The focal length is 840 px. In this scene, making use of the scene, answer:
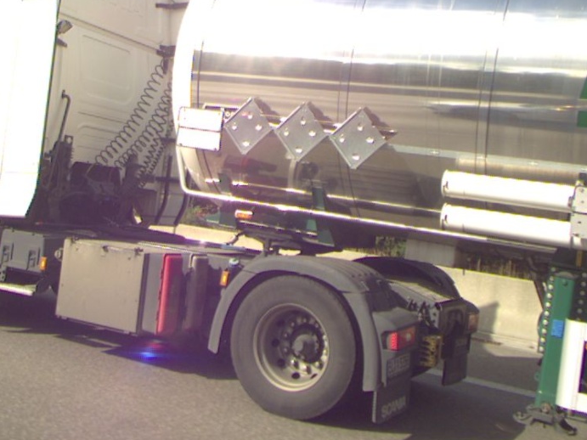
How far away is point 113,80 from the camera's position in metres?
6.74

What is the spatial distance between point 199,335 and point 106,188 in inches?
54.9

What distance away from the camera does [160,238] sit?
7.49 metres

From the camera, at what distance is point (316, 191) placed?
652cm

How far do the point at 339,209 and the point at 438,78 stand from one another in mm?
1378

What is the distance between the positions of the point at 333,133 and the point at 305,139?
220 millimetres

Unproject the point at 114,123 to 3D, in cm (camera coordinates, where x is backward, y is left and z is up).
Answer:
(-672, 147, 76)

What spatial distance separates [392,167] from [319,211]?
74 cm

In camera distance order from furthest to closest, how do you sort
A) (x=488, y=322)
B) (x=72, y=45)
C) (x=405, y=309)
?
(x=72, y=45), (x=488, y=322), (x=405, y=309)

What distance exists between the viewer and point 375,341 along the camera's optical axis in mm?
6055

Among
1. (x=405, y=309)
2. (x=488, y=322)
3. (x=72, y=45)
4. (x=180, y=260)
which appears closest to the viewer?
(x=405, y=309)

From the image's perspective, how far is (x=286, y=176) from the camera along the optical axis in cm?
646

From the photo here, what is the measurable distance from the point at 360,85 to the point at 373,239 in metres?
1.24

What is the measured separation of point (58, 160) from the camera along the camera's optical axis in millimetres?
6961

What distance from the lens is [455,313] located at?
5.51 metres

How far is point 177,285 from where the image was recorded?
647 centimetres

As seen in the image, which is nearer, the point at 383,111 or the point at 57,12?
the point at 383,111

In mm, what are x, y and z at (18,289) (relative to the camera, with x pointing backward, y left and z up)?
(-7187, 2422, -586)

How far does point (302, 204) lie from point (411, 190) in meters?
0.95

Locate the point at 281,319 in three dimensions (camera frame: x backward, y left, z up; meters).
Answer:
(-6.90, 0.11, -0.78)

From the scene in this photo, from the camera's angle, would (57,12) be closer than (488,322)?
No

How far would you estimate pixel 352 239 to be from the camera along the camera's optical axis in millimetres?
6610

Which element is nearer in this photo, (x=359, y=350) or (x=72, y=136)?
(x=359, y=350)
